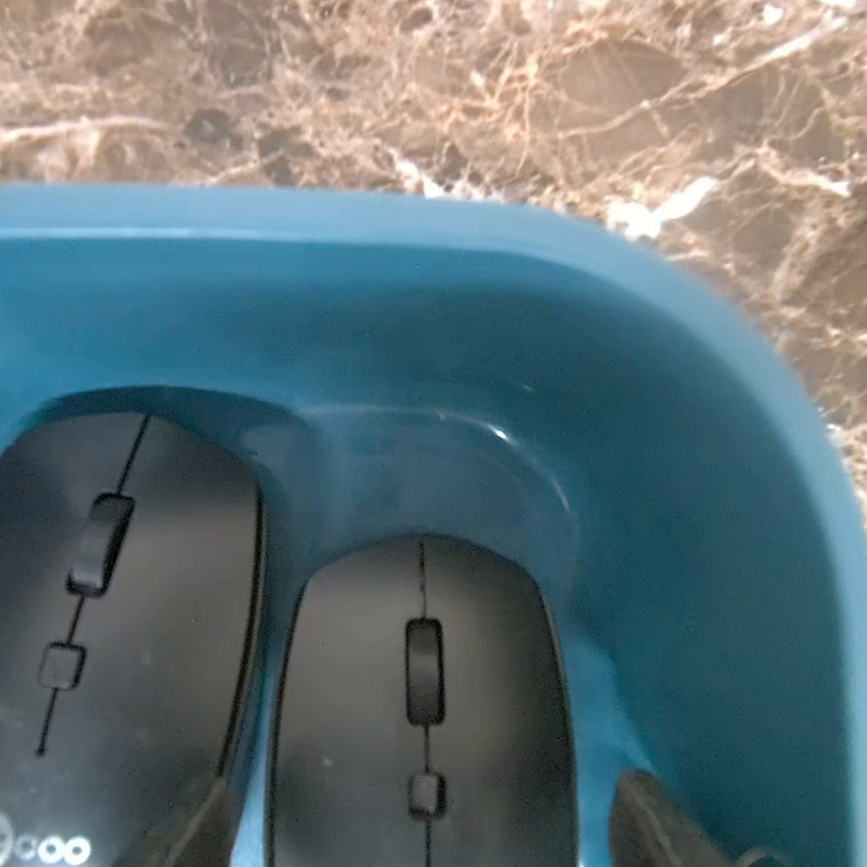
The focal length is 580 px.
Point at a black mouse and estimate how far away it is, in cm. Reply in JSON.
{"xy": [425, 745], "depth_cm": 9.6}
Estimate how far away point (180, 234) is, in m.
0.066
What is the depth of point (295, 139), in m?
0.134
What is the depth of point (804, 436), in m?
0.071
